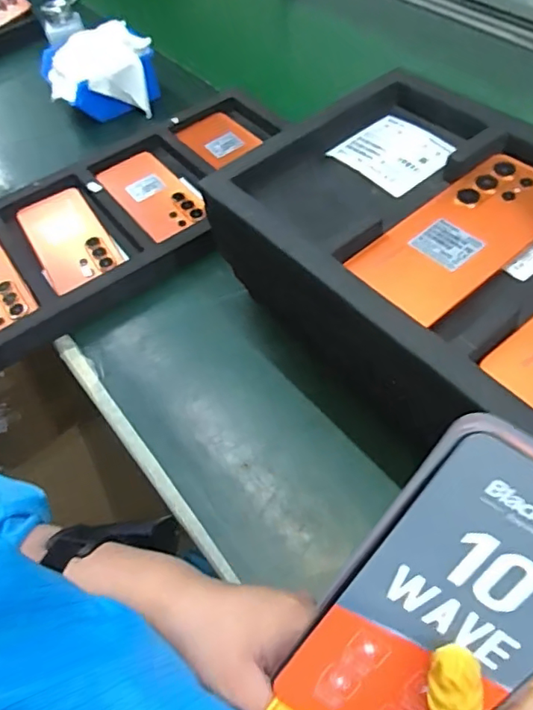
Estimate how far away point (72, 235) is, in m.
0.604
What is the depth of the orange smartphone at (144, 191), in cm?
63.9
